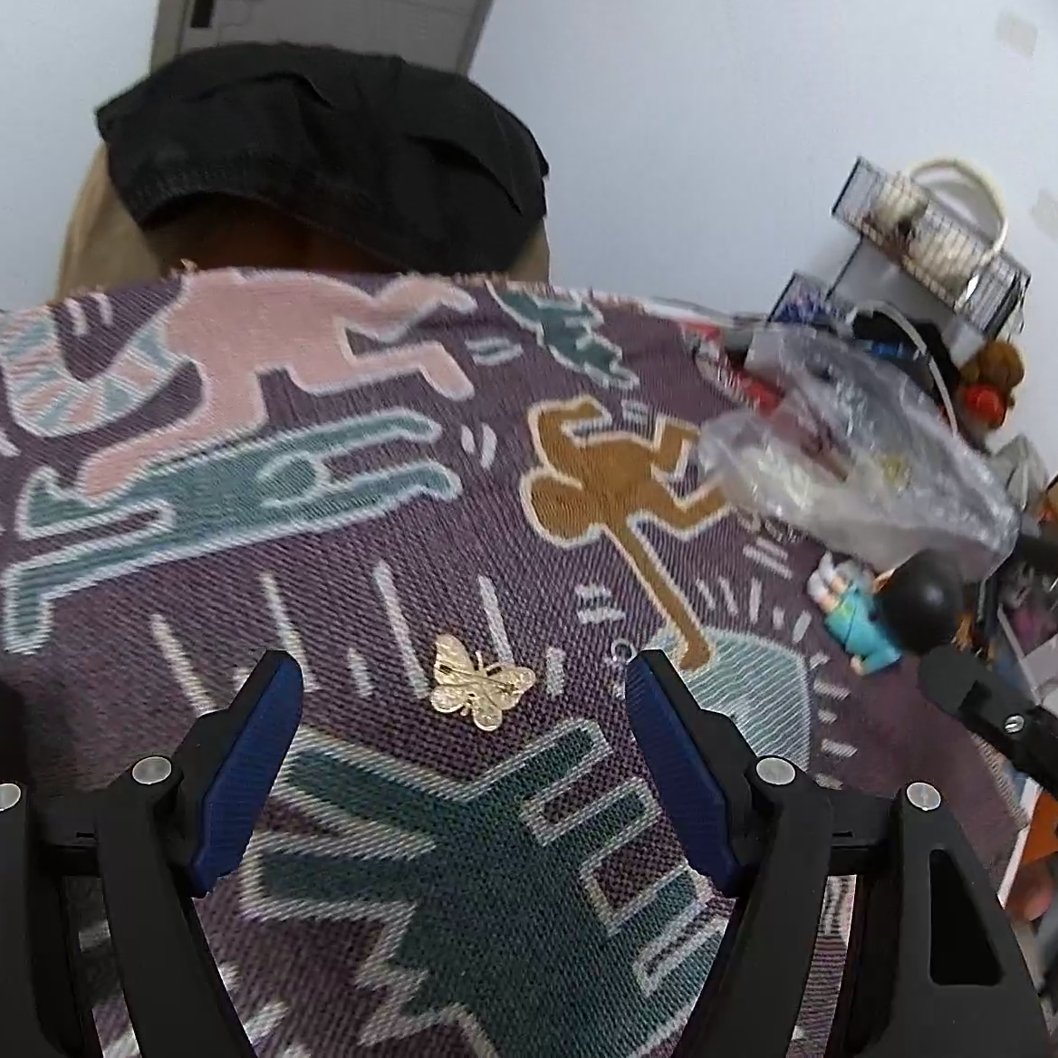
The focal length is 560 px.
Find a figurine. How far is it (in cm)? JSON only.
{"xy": [889, 615], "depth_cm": 24.7}
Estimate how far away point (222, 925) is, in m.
0.13
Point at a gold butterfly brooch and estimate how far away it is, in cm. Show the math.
Pixel: (482, 681)
Endpoints: (433, 668), (517, 705)
Span in the image = √((517 − 433)² + (705 − 668)²) = 92 px
Actual span ≈ 3.6 cm
Depth = focal length × actual span / span in the image = 560 × 3.6 / 92 = 21.9 cm
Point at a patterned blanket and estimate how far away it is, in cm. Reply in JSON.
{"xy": [311, 568], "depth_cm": 22.6}
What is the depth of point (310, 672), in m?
0.20
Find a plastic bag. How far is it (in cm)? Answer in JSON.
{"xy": [862, 460], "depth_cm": 28.9}
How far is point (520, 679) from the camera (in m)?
0.22
